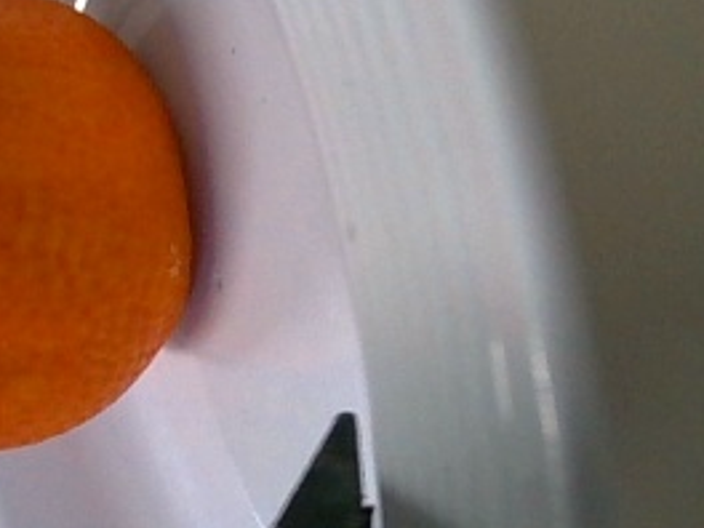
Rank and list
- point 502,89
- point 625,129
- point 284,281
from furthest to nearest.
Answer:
point 284,281
point 625,129
point 502,89

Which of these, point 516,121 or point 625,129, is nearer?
point 516,121

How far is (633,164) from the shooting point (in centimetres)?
8.6

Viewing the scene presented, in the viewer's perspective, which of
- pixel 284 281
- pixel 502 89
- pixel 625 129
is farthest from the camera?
pixel 284 281

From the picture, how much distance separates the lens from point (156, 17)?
153 mm

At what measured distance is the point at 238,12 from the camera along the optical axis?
0.135m

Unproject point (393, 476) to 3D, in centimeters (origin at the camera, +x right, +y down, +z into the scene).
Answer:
(0.3, 1.5, 7.6)

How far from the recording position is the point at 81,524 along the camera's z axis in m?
0.200

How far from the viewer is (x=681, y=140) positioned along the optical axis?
0.083 metres

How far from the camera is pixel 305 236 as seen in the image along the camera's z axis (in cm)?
13.6

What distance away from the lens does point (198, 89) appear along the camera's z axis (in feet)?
0.487

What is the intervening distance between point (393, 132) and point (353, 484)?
0.035 meters

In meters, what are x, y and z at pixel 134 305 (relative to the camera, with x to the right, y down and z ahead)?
(-0.030, 0.006, 0.146)

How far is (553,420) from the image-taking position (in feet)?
0.195

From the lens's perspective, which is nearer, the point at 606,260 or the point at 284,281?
the point at 606,260

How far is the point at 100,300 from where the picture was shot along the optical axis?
0.141 metres

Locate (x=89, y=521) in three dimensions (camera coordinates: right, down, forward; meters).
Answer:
(-0.049, 0.048, 0.200)

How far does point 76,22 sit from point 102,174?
0.026 m

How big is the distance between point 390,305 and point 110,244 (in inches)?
3.06

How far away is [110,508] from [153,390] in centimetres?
2.8

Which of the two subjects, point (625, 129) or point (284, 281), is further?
point (284, 281)

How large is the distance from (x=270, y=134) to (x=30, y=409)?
49 millimetres

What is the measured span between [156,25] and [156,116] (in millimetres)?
14
